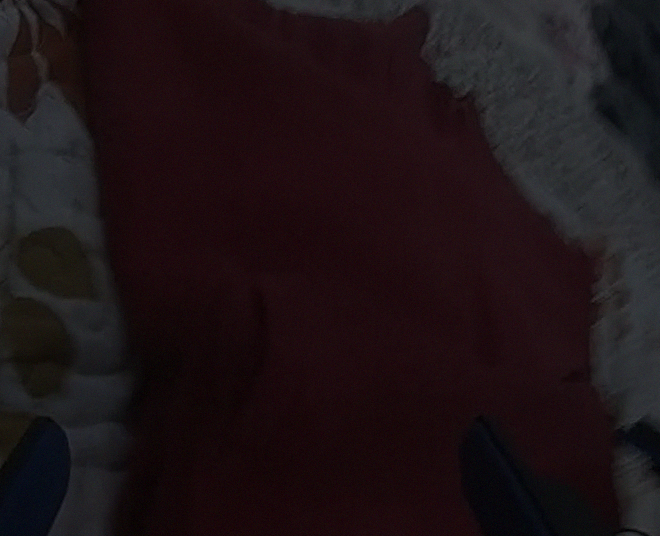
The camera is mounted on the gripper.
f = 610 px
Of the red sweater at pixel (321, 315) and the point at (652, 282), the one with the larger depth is the point at (652, 282).
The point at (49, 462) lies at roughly 10.4 centimetres from the camera.
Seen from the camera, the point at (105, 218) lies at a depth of 17.6 centimetres.
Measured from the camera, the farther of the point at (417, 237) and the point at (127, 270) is the point at (417, 237).
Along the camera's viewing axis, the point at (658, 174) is 93.3 centimetres out.
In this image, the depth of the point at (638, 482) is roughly 61.5 centimetres.
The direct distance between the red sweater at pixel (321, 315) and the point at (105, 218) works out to 9.2 centimetres.
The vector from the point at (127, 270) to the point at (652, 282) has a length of 82.8 centimetres.
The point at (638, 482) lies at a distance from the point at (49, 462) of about 69.3 centimetres.
